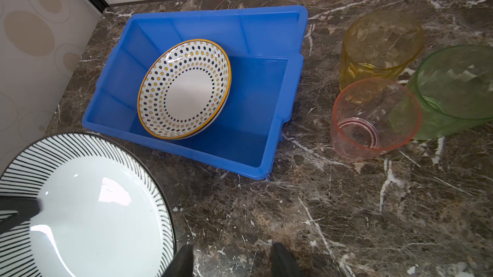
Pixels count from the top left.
Q: The gripper tips — how far from the pink tumbler near <372, 118>?
A. 95 mm B. 300 mm C. 140 mm D. 205 mm
A: B
Q: Give the two-axis move, ignoring depth, that centers the gripper on the green tumbler near <457, 89>.
A. 237 mm to the left; 48 mm down B. 237 mm to the right; 48 mm down C. 237 mm to the left; 48 mm up D. 237 mm to the right; 48 mm up
A: D
Q: how much further forward from the fingertips to the green tumbler near <457, 89>
A. 80 mm B. 137 mm C. 234 mm D. 47 mm
A: B
